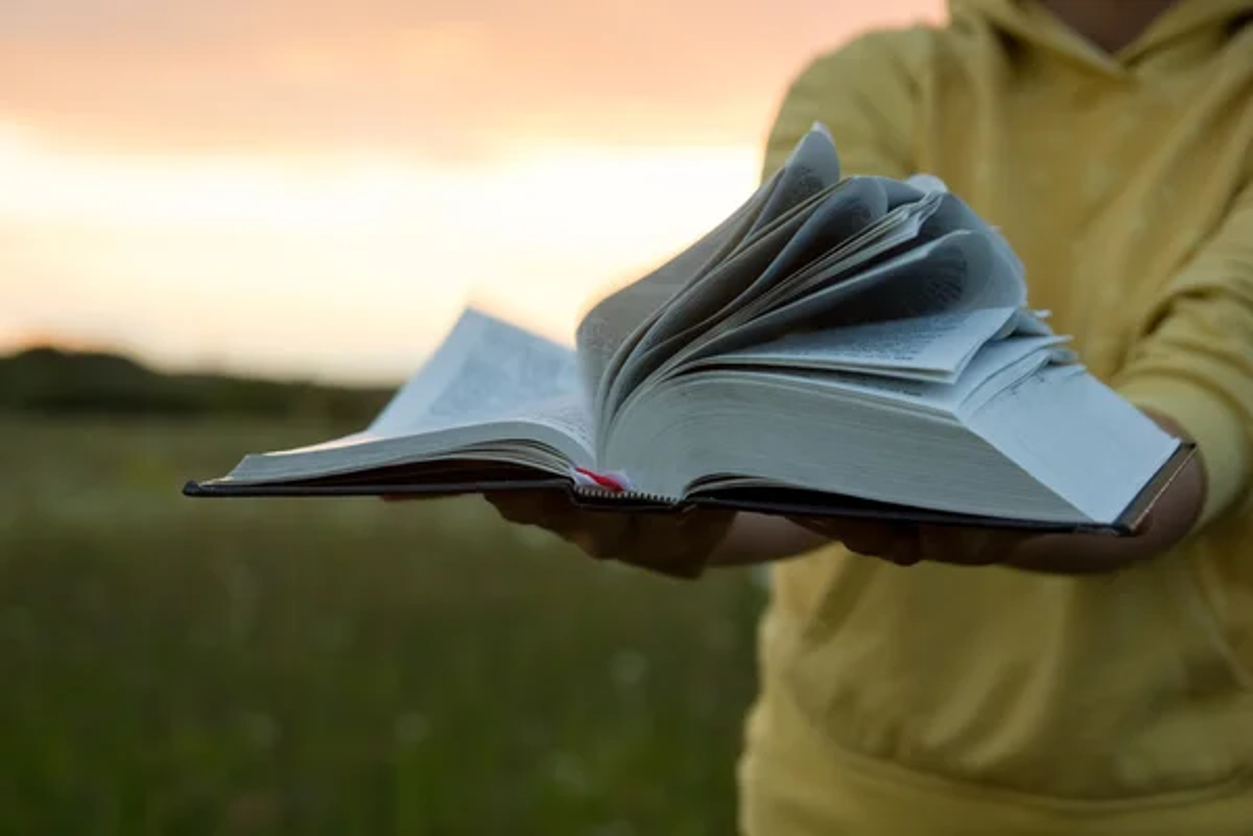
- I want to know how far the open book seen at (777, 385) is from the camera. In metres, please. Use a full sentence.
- The distance from the camera to the open book seen at (777, 385) is 0.689m.
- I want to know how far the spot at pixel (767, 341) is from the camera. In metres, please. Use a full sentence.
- The distance from the camera to the spot at pixel (767, 341) is 0.715m.
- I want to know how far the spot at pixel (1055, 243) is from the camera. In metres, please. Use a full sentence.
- The distance from the camera to the spot at pixel (1055, 243) is 0.918m.
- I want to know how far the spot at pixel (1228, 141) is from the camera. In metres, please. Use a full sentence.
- The distance from the camera to the spot at pixel (1228, 141) is 0.902m.
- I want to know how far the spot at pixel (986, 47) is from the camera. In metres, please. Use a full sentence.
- The distance from the camera to the spot at pixel (986, 47) is 0.948m.
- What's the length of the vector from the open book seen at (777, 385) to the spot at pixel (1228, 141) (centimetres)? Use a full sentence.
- The open book seen at (777, 385) and the spot at pixel (1228, 141) sit about 30.5cm from each other.
